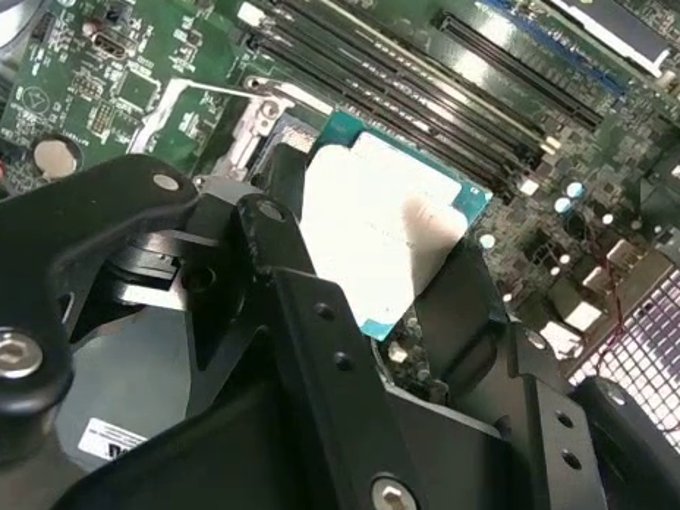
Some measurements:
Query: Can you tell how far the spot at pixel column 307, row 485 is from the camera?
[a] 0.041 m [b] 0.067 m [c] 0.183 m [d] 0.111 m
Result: [b] 0.067 m
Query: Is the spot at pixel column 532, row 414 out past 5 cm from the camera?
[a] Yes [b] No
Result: [a] Yes
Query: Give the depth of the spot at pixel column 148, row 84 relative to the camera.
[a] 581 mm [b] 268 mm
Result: [b] 268 mm
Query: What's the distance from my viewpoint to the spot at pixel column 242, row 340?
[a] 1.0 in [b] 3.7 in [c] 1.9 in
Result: [b] 3.7 in
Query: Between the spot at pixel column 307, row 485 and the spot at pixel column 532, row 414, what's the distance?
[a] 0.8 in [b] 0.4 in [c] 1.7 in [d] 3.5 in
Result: [c] 1.7 in
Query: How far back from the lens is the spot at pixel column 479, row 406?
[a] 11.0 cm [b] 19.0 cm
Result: [a] 11.0 cm
